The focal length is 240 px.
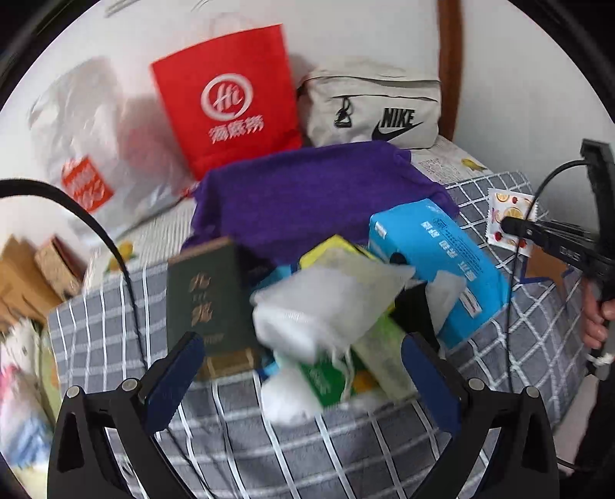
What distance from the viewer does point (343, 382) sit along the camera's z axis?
0.475 ft

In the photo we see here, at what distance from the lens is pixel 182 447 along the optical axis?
15.1cm

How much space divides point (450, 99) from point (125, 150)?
833mm

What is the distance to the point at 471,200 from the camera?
1.019 ft

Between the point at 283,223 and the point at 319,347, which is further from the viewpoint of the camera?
the point at 283,223

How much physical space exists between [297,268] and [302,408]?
0.162 m

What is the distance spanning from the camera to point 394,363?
14.0cm

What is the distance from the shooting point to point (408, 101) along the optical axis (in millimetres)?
360

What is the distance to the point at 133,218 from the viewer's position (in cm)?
33.3

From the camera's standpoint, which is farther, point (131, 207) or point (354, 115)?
point (354, 115)

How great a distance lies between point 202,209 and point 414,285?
285 mm

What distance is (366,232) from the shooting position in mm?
268

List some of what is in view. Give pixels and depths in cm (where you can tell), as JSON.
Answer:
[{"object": "light blue tissue pack", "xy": [438, 265]}, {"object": "dark green tin", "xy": [206, 296], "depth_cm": 18.7}]

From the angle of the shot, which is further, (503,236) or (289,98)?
(289,98)

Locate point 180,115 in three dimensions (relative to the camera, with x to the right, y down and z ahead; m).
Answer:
(-0.214, -0.264, 0.306)

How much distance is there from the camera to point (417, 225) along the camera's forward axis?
0.216 metres

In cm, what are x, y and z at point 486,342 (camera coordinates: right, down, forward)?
(19.5, 8.0, 18.6)

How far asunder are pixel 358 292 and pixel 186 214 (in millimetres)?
335
